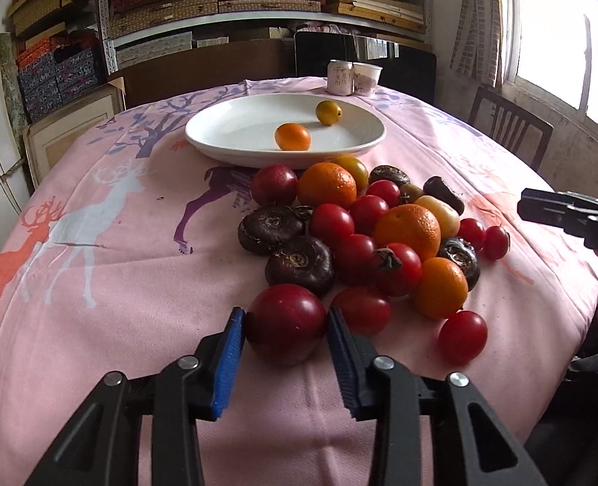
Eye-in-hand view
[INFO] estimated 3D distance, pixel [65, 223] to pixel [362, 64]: 67.5 cm.
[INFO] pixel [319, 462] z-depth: 7.9 cm.
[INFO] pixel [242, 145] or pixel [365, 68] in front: Pixel [242, 145].
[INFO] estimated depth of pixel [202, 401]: 5.9 cm.
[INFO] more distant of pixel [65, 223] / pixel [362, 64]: Pixel [362, 64].
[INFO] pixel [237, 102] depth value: 36.4 cm.
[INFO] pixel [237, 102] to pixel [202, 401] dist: 41.7 cm.
